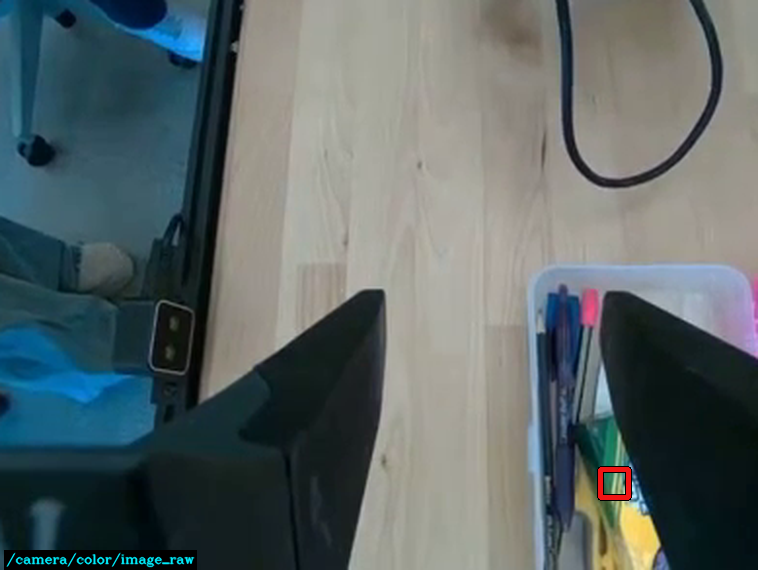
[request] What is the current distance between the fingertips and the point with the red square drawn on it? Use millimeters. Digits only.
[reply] 279
